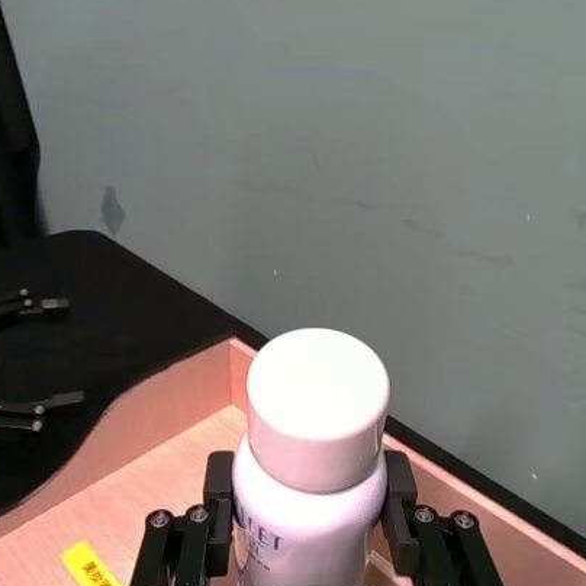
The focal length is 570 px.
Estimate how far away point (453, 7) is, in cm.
35.7
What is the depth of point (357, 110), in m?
0.439
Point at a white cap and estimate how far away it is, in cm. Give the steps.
Pixel: (318, 388)
Endpoints: (318, 329), (318, 492)
Size in pixels = 492 - 329 = 163 px
True size ≈ 3.8 cm
Depth = focal length × true size / size in pixels = 570 × 3.8 / 163 = 13.3 cm
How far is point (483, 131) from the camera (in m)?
0.370
